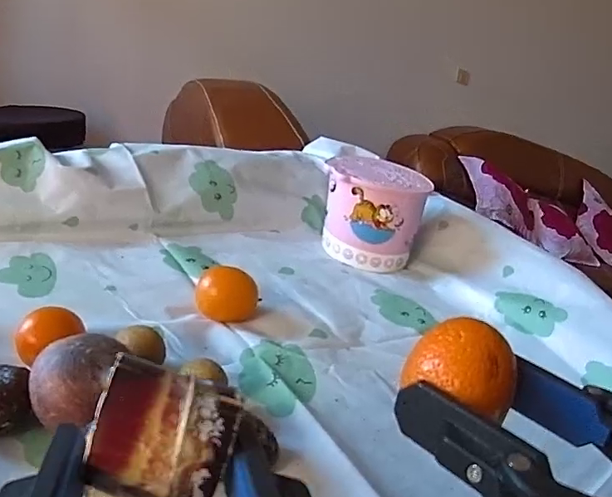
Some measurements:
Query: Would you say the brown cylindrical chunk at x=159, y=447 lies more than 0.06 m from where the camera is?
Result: yes
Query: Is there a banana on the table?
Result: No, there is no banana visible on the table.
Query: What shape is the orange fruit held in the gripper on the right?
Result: The orange fruit in the right gripper is round, roughly like a ball.
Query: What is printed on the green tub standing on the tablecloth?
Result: The tub is actually pink rather than green, and it has an orange cartoon cat printed on it.
